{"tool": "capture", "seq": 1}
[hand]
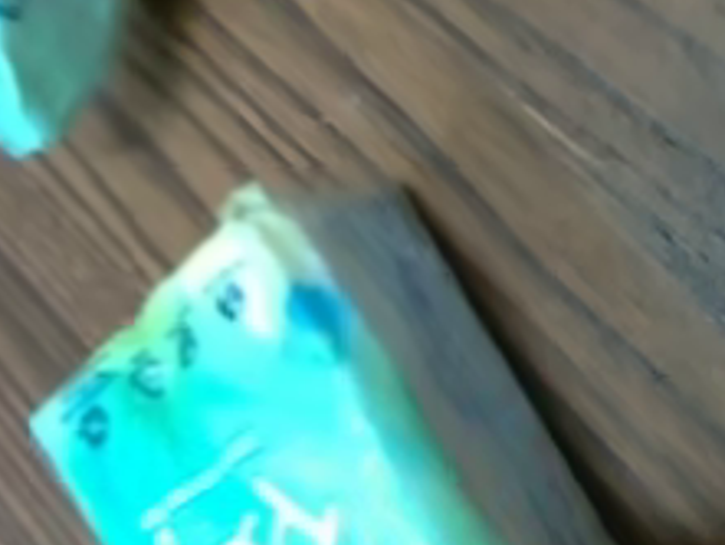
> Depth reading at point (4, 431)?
18.5 cm
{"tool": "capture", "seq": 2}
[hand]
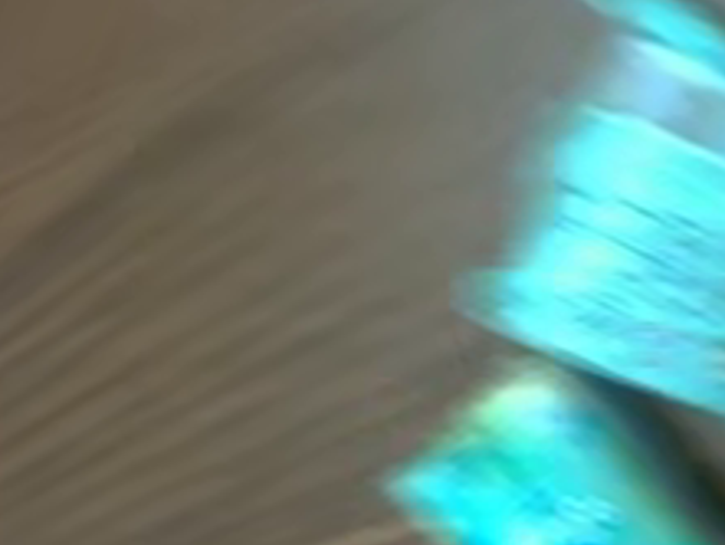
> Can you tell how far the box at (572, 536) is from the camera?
22.5 cm
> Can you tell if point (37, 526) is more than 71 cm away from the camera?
no
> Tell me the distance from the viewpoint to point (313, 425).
28.5 cm
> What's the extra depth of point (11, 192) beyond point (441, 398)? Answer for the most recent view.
4.4 cm
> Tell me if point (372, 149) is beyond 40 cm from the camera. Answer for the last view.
no
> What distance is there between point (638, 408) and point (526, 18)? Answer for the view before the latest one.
4.6 cm
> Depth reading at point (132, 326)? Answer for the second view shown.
30.4 cm
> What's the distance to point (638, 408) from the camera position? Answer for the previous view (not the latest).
11.8 cm
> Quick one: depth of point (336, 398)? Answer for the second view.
28.1 cm
